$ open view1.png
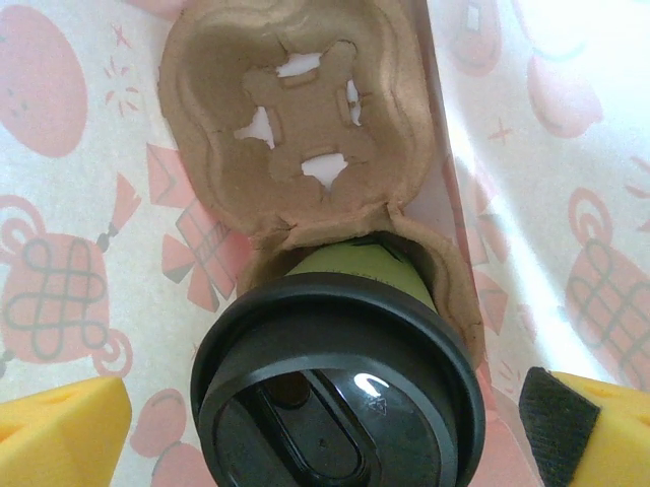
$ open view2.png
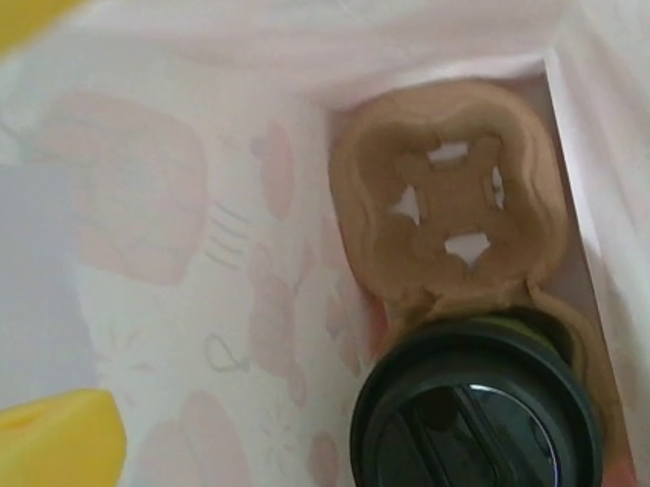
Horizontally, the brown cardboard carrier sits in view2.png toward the right.
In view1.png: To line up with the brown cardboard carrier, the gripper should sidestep left.
